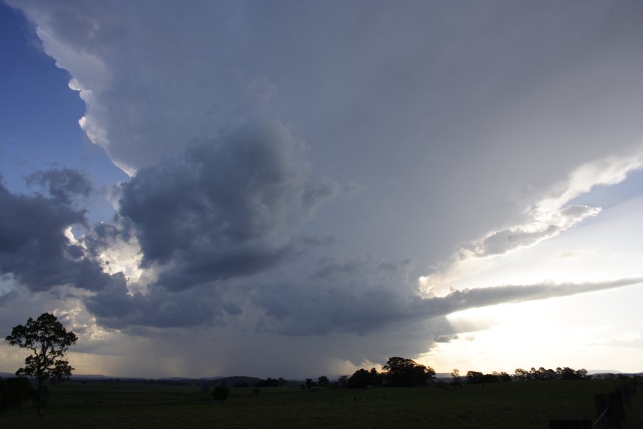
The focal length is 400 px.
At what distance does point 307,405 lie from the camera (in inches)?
2499

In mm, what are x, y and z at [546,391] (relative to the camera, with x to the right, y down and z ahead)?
(38512, 30211, 68312)

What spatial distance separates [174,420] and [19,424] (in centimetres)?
1470

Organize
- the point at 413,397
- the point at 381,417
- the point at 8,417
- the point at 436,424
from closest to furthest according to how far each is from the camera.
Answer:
the point at 436,424 → the point at 381,417 → the point at 8,417 → the point at 413,397

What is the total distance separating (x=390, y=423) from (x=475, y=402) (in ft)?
97.9

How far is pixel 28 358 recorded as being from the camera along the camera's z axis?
52.0 m

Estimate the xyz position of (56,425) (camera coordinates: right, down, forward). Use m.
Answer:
(-24.27, 19.29, 36.66)

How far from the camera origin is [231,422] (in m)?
37.8

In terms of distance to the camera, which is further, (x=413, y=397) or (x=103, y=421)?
(x=413, y=397)

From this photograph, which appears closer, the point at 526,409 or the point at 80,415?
the point at 526,409

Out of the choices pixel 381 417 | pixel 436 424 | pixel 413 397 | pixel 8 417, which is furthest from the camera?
pixel 413 397

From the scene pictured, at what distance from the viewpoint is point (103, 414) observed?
52.8 meters

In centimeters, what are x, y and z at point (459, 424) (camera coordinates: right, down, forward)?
(1078, 1635, 3117)

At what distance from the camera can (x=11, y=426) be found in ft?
121

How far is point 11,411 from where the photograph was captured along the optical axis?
59625mm

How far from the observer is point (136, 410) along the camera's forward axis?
64125 millimetres

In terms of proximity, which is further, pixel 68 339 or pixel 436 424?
pixel 68 339

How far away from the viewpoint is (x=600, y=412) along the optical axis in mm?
11148

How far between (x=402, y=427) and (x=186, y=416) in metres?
28.2

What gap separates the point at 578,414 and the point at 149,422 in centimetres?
3696

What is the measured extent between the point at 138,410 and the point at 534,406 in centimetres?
5511

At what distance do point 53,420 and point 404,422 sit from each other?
36565 millimetres

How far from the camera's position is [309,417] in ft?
131
